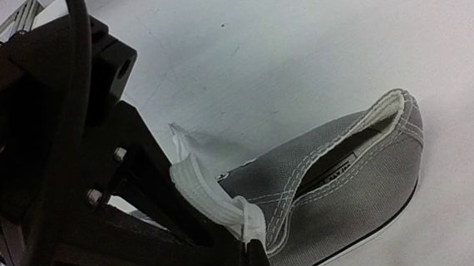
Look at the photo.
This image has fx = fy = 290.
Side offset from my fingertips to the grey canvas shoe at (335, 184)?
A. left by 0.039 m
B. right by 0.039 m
B.
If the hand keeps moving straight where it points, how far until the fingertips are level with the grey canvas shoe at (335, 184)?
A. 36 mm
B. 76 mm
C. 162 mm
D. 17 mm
A.
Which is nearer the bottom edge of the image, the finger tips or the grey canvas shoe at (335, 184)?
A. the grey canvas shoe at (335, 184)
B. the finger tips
B.
